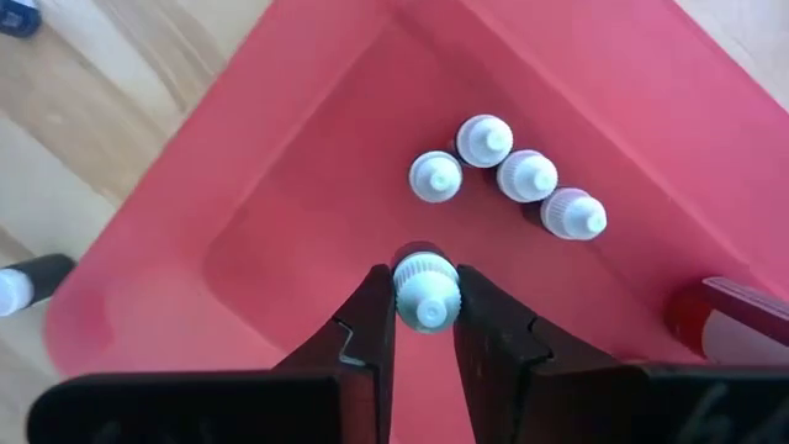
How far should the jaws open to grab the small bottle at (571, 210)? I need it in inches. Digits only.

0.8

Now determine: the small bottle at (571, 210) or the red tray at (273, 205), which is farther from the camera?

red tray

